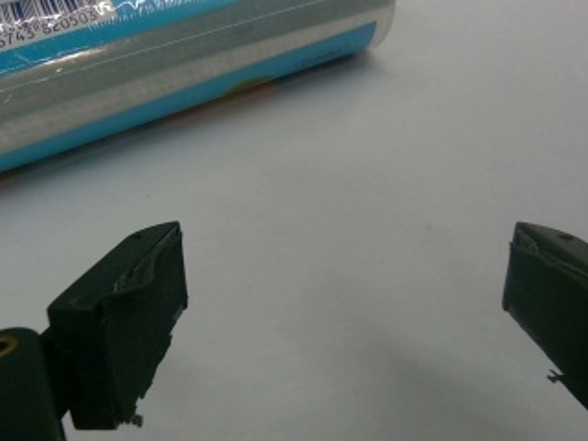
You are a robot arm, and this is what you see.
(1) Assess if the roll near (x=133, y=74) is at a larger distance from the camera than point (x=370, y=340).
Solution: yes
(2) From this vantage point, how far off is point (x=392, y=375) (cm)? Roughly is fine. Use a full sentence.
Solution: Along the camera's viewing axis, point (x=392, y=375) is 13 cm out.
(3) Point (x=149, y=340) and point (x=489, y=405): which is further from the camera? Use a full sentence.
Solution: For point (x=149, y=340) versus point (x=489, y=405), the deeper object is point (x=489, y=405).
